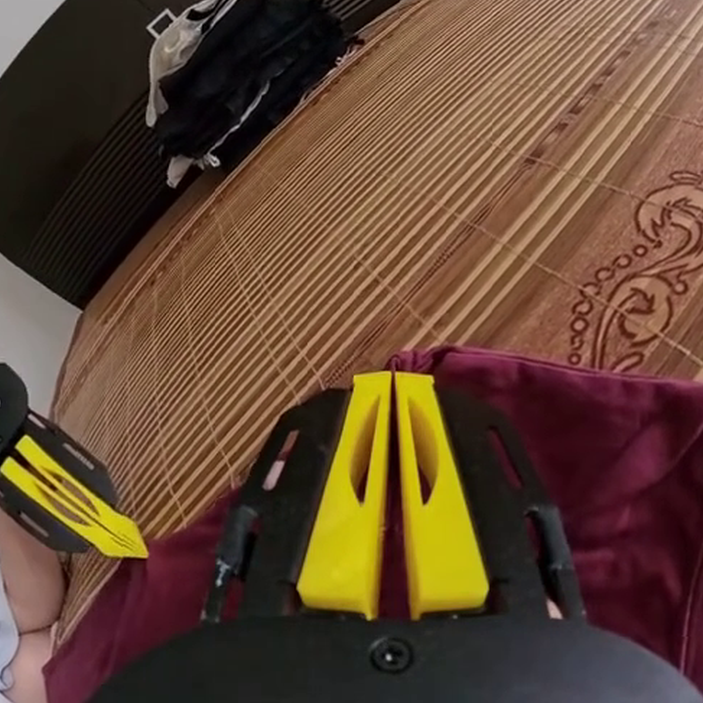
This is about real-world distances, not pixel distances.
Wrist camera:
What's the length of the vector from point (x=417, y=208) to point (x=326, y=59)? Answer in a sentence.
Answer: The straight-line distance between point (x=417, y=208) and point (x=326, y=59) is 25.4 inches.
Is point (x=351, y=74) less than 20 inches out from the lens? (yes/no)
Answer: no
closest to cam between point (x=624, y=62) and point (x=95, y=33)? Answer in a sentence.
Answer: In this photo, of point (x=624, y=62) and point (x=95, y=33), the one closer to the camera is point (x=624, y=62).
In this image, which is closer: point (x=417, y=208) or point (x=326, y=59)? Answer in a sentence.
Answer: In the depth comparison of point (x=417, y=208) and point (x=326, y=59), the closer one is point (x=417, y=208).
